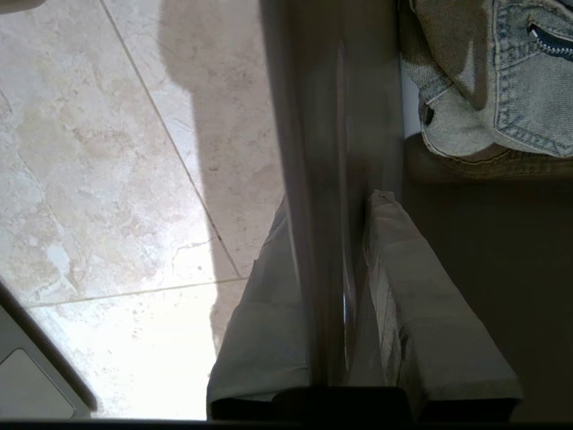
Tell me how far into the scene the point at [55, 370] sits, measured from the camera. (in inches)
Depth: 26.7 inches.

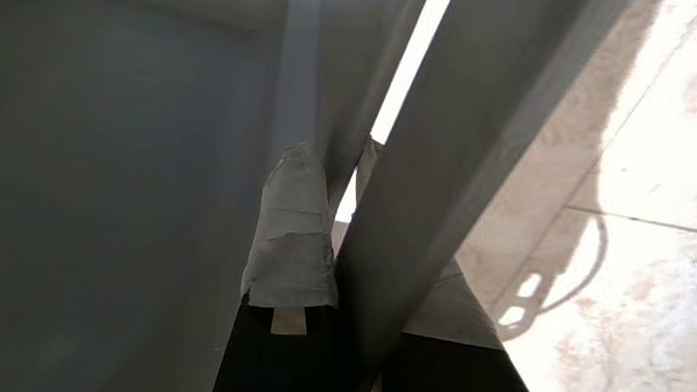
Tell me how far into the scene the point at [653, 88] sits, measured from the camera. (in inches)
Depth: 15.1 inches.

